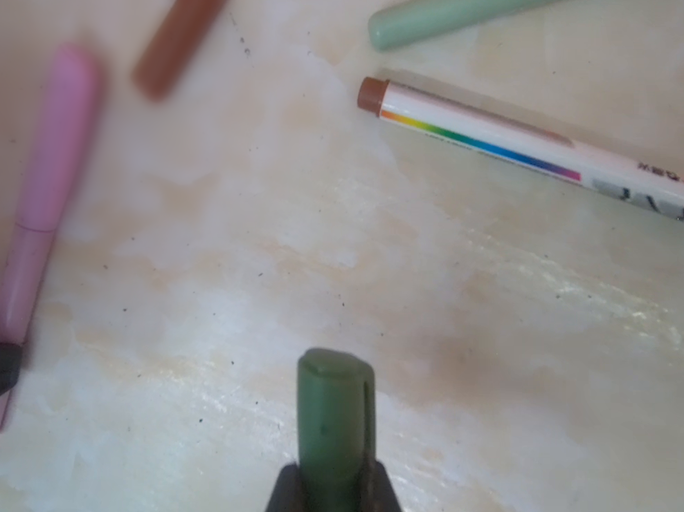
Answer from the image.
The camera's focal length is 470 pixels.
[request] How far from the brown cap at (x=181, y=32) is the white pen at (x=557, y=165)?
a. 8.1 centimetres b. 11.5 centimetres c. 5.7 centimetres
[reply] b. 11.5 centimetres
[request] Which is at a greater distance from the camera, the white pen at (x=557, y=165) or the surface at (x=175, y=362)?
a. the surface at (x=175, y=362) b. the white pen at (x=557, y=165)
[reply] a. the surface at (x=175, y=362)
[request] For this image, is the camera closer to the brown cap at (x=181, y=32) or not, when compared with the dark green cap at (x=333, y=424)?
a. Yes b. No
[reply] b. No
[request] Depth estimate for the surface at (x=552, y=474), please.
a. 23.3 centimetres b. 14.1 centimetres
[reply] b. 14.1 centimetres
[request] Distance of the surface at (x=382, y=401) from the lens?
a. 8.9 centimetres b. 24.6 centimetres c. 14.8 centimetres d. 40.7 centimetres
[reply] c. 14.8 centimetres
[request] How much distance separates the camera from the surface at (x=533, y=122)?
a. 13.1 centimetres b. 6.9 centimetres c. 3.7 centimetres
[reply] a. 13.1 centimetres
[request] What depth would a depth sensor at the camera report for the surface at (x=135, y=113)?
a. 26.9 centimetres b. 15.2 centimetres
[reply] b. 15.2 centimetres
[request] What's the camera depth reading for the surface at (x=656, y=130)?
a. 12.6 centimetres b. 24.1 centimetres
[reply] a. 12.6 centimetres
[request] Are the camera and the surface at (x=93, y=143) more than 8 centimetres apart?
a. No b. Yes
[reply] b. Yes
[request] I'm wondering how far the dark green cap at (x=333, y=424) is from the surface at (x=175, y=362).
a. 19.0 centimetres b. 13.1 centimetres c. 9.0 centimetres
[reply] c. 9.0 centimetres
